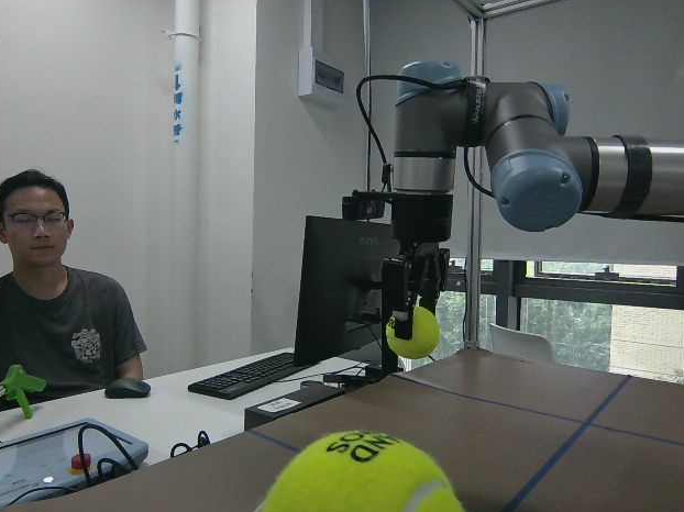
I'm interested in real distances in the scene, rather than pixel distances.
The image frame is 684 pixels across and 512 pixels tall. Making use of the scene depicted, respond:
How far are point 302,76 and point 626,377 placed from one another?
2.158 metres

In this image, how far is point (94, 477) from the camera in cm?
77.1

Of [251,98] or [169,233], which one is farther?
[169,233]

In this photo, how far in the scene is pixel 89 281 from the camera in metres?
1.541

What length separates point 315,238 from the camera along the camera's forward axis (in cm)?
106.5

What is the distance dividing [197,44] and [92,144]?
73.1 cm

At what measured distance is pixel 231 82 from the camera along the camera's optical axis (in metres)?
2.515

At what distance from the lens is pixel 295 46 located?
2667 millimetres

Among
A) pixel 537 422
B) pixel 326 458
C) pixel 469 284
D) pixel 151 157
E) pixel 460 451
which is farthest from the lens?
pixel 151 157

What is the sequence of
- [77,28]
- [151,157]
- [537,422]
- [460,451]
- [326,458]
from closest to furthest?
[326,458] → [460,451] → [537,422] → [77,28] → [151,157]

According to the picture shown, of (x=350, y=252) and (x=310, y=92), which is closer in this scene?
(x=350, y=252)

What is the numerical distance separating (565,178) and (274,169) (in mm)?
2181

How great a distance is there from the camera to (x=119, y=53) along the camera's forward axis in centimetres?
246.0

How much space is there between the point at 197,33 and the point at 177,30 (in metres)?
0.097

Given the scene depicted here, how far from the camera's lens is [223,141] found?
2546 millimetres

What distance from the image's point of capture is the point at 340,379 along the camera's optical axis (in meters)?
1.286

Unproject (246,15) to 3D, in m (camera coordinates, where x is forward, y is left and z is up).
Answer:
(2.457, 0.457, 1.157)

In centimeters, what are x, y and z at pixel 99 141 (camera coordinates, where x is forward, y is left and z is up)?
(240.0, 113.8, 54.0)

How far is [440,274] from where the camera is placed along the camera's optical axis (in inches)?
26.59

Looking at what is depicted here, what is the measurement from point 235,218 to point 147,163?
549 mm

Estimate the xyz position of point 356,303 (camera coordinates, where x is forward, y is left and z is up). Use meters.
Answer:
(1.243, -0.036, -0.117)

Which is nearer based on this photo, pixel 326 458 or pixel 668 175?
pixel 326 458

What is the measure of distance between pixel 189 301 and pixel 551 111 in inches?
91.79
